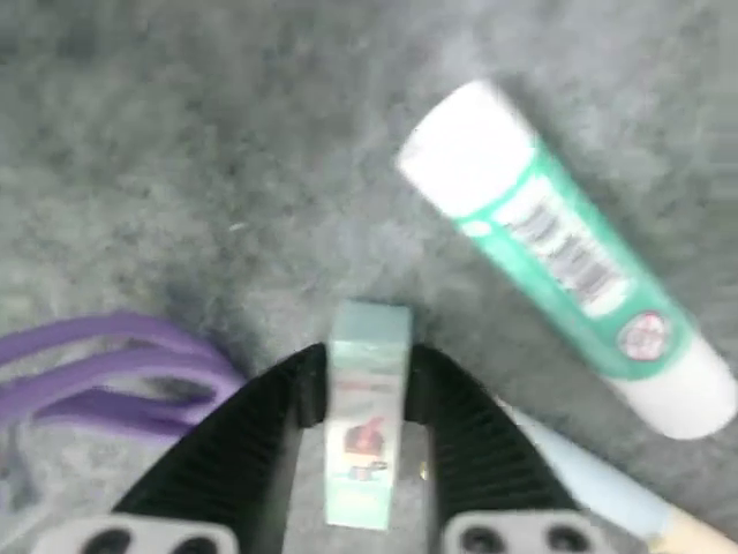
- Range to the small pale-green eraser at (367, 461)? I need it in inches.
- 5.2 inches.
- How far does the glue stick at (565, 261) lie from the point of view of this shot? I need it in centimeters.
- 11.0 centimeters.
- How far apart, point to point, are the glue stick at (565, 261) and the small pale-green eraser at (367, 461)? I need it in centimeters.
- 6.8 centimeters.
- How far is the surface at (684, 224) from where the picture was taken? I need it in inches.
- 4.6 inches.
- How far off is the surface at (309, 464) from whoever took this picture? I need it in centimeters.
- 16.4 centimeters.
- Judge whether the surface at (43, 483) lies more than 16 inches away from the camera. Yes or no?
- No.
